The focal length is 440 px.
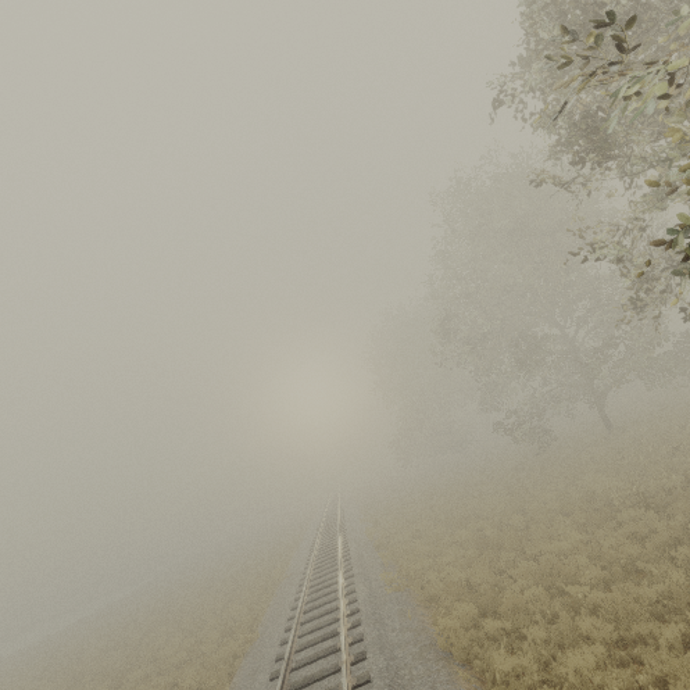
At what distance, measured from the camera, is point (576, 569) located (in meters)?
10.3

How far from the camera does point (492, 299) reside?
29651 millimetres

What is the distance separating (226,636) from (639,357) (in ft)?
77.0

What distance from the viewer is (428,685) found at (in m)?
7.78

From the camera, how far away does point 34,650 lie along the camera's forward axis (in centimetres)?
3337

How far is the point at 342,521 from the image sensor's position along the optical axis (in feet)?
112

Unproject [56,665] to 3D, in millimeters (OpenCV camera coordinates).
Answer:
(-16619, 18473, 23201)

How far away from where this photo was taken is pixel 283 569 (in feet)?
80.9

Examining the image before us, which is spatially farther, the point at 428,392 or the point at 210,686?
the point at 428,392

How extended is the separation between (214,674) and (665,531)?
12.9 metres

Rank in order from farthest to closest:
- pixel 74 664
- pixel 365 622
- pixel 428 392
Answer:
pixel 428 392
pixel 74 664
pixel 365 622

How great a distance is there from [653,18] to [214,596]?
30.7 metres

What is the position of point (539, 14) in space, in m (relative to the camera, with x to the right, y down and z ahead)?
(3.66, -6.23, 9.24)

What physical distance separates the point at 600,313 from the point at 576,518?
14863 mm

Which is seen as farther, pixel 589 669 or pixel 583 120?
pixel 583 120

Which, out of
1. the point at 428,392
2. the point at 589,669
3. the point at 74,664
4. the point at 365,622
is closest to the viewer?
the point at 589,669

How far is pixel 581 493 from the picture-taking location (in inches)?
698

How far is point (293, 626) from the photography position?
41.6 feet

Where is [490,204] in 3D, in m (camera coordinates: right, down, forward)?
(7.91, -7.55, 25.65)

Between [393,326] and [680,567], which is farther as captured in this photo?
[393,326]
